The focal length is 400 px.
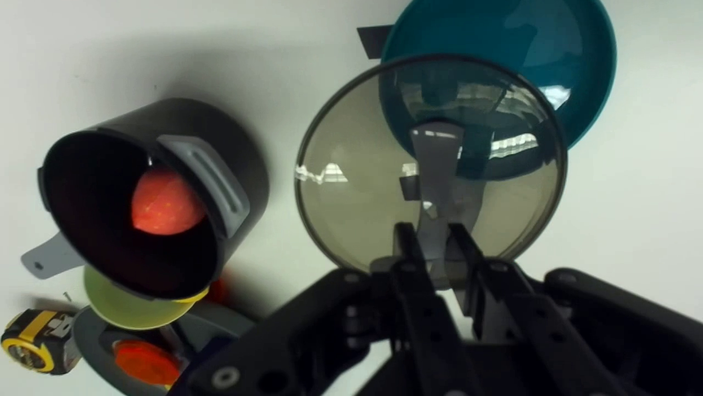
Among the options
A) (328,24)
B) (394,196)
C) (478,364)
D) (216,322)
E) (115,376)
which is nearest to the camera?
(478,364)

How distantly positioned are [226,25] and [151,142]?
8.8 centimetres

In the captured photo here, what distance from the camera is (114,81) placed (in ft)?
0.92

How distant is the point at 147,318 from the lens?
29.6cm

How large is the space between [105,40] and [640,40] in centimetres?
31.4

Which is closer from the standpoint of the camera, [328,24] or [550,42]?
[550,42]

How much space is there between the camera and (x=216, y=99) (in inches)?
10.70

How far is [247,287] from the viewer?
0.38 meters

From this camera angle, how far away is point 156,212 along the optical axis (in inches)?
10.20

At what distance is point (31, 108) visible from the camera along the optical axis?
0.31 metres

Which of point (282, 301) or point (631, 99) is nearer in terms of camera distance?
point (631, 99)

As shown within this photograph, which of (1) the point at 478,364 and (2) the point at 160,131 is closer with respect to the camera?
(1) the point at 478,364

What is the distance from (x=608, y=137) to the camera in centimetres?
23.6

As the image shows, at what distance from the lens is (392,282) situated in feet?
0.40

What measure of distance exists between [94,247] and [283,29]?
18.6 cm

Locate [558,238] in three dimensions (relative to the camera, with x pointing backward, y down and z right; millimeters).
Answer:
(-282, 28, 144)

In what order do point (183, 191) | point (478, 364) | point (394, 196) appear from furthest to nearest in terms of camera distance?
point (183, 191) > point (394, 196) > point (478, 364)

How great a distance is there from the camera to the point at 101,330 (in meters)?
0.41

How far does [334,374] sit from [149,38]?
24.3 cm

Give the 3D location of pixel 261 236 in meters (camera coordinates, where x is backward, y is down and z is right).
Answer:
(-0.335, 0.031, -0.076)

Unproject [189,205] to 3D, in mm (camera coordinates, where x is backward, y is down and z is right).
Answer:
(-266, 5, -108)

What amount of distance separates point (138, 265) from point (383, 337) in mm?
218

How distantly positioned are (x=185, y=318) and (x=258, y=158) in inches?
8.48
